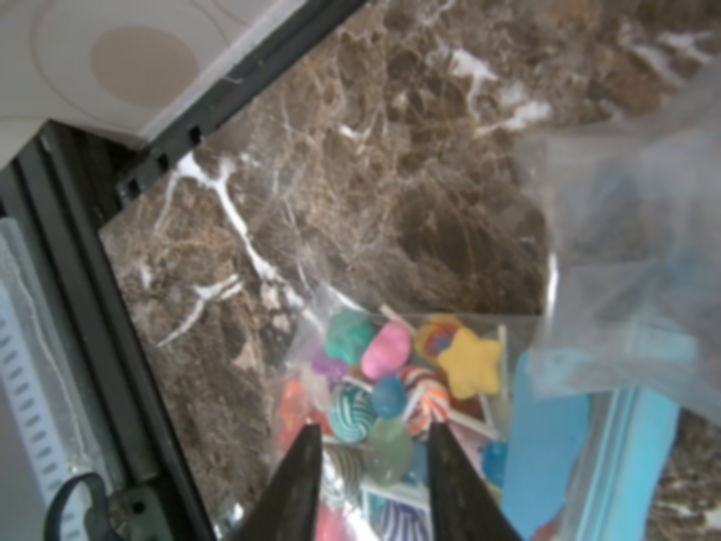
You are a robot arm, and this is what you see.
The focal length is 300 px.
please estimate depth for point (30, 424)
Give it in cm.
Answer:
21.3 cm.
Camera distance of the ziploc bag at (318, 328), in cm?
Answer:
14.1 cm from the camera.
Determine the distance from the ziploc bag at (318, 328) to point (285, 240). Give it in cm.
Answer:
Roughly 4.4 cm.
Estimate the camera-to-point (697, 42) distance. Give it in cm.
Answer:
About 9.7 cm from the camera.
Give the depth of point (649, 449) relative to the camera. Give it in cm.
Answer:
Point (649, 449) sits about 10.4 cm away.
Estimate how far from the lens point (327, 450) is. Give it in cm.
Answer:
Roughly 11.8 cm.
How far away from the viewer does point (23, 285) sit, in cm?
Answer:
Estimated at 21.1 cm.
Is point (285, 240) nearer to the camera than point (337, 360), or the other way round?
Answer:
Looks like point (337, 360).
